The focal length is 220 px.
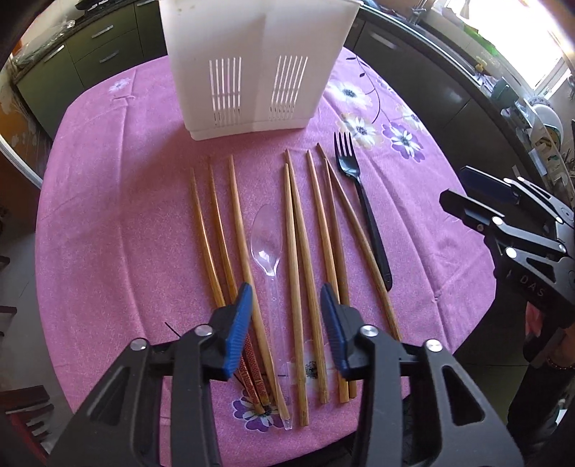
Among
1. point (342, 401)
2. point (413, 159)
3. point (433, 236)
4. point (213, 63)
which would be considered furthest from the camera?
point (413, 159)

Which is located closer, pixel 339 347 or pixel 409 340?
pixel 339 347

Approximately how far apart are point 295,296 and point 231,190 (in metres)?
0.11

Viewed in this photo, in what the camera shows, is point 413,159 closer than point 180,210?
No

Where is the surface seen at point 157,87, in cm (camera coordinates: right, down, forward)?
(-18.6, -21.5, 22.6)

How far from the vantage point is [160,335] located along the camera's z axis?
14.7 centimetres

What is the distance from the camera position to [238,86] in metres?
0.15

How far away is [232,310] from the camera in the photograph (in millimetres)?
92

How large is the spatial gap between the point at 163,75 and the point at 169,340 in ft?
1.17

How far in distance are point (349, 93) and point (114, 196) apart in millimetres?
335

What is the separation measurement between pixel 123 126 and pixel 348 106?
30.2cm

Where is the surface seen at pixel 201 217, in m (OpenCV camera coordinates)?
(-0.072, -0.016, 0.180)

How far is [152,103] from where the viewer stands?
0.21 metres

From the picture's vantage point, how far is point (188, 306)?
15.9 cm

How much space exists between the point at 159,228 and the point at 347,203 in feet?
0.58

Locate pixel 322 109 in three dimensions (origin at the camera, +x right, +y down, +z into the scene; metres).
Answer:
(0.048, -0.163, 0.249)

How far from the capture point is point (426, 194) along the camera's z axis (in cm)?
23.8

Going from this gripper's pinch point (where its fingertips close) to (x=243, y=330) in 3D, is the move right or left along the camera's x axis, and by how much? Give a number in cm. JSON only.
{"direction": "left", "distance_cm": 1.9}

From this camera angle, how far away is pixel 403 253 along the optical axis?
20.5cm

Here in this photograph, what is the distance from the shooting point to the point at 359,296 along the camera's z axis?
18.5cm

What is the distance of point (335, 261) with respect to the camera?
19.1cm

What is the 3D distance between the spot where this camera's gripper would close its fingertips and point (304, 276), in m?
0.06

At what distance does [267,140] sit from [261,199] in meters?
0.07

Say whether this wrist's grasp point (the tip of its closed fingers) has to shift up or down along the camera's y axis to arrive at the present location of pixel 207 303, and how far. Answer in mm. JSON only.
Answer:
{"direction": "down", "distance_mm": 19}

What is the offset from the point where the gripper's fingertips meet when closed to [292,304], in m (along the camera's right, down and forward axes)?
(0.006, 0.021, 0.042)

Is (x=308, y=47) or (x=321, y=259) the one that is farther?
(x=321, y=259)

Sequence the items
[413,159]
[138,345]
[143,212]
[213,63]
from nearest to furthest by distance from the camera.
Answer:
[138,345], [213,63], [143,212], [413,159]
